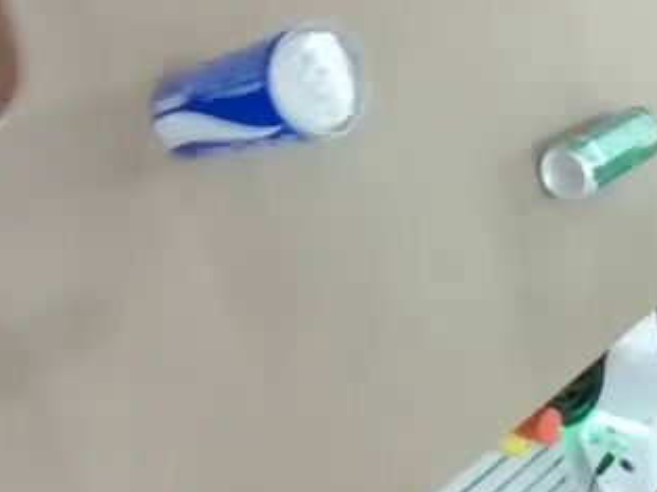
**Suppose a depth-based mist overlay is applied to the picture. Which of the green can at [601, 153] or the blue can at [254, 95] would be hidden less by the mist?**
The blue can

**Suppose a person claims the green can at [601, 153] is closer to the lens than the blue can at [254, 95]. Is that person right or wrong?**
Wrong

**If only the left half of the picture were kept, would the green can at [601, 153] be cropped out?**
Yes

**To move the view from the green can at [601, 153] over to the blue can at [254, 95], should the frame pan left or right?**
Left

